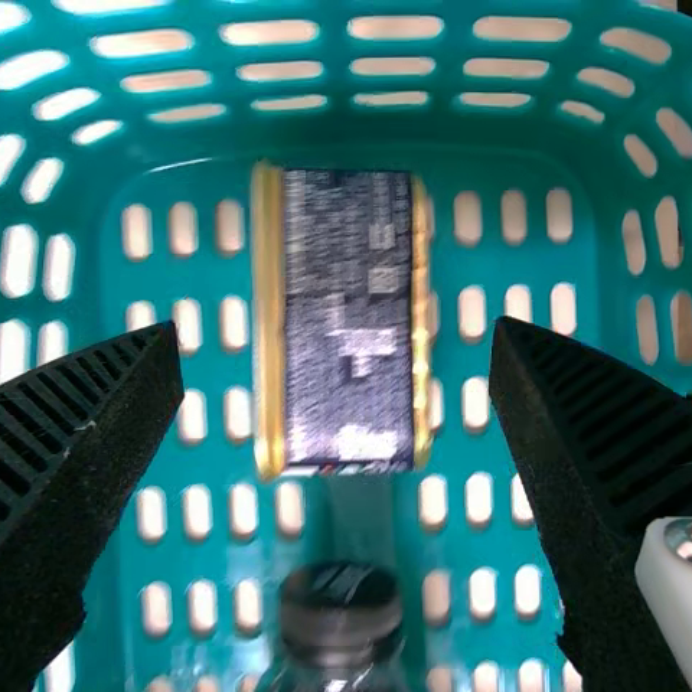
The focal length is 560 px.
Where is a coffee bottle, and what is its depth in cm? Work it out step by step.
Location: (340, 610)
Edge pixels: (278, 626), (401, 626)
Span in the image = 401 - 278 = 123 px
Real span: about 4.5 cm
Distance from the camera = focal length * real span / span in the image = 560 * 4.5 / 123 = 20.5 cm
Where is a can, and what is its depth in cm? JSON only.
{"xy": [348, 322], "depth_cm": 17.4}
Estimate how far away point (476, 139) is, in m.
0.221
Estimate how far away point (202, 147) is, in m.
0.220
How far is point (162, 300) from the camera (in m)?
0.226
